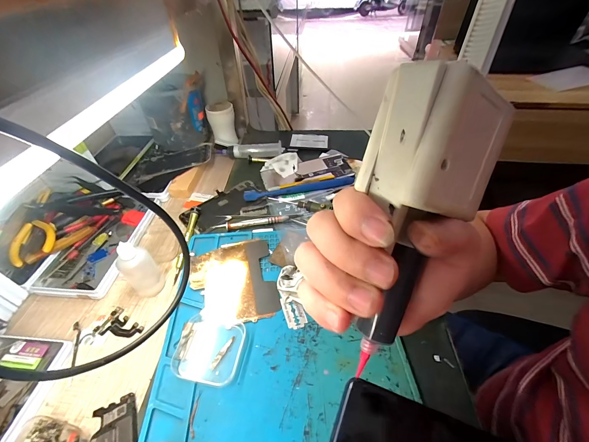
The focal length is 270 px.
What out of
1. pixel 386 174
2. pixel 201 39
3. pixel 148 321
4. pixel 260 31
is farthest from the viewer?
pixel 260 31

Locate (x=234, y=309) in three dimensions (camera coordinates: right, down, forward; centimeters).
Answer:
(-6.9, 10.1, 31.1)

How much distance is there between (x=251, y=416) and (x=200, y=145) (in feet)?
1.544

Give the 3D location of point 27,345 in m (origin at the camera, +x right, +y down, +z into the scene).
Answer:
(-0.287, 0.134, 0.286)

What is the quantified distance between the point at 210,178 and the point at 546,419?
54.0 centimetres

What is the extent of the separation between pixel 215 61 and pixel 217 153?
0.577ft

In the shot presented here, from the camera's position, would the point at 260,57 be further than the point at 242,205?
Yes

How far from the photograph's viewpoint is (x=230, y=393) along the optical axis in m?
0.257

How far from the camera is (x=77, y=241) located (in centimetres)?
37.6

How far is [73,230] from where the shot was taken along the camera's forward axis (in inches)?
14.90

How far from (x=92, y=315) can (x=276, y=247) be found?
9.24 inches

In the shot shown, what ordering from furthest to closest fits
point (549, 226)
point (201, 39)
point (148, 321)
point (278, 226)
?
point (201, 39), point (278, 226), point (148, 321), point (549, 226)

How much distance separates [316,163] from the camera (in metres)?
0.507

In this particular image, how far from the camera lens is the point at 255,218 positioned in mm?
408

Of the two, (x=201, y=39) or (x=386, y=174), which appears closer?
(x=386, y=174)

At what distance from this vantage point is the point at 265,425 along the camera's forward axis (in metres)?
0.239

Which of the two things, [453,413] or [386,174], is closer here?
[386,174]

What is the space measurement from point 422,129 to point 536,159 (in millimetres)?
834

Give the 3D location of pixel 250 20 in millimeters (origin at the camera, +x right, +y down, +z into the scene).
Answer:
(-155, -705, 934)

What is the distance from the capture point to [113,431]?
23.7 centimetres

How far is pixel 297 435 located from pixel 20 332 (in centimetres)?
32.4

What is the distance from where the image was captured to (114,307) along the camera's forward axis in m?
0.324

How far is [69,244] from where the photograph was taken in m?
0.369
